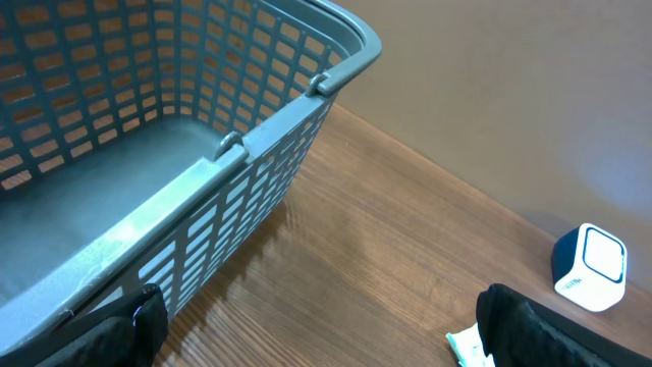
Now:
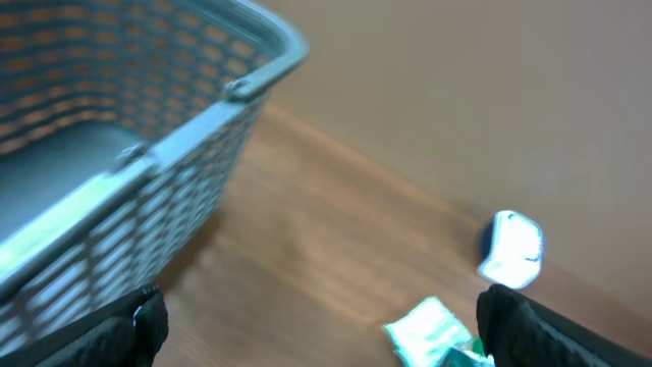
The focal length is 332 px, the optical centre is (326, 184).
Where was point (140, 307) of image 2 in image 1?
on the gripper
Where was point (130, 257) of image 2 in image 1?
[209, 242]
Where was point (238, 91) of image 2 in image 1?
[320, 85]
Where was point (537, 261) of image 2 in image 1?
[621, 283]
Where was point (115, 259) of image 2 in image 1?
[198, 242]
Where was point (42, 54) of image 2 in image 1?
[137, 54]
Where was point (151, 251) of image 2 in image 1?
[224, 238]
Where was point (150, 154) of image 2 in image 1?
[242, 143]
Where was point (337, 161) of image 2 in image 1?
[398, 162]
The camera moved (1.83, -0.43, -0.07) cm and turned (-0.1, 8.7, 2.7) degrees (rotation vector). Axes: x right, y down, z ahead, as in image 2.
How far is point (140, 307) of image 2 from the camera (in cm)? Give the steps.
In image 1: it moves with the camera, so can't triangulate
Depth by eye ≈ 8.3 cm
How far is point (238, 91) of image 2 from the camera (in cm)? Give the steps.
In image 1: (320, 85)
Lens distortion: small
Corrected for the turn = (320, 85) rotated by (0.1, -8.7, -2.7) degrees = (264, 84)
Parallax in x = 264 - 238 = 26 px
Pixels from centre = 264 - 326 = -62 px
Depth = (focal length * move right - pixels from centre * move ahead) / parallax = (332 * 1.83 - (-62) * (-0.07)) / 26 = (607.56 - 4.34) / 26 = 603.22 / 26 = 23.2 cm
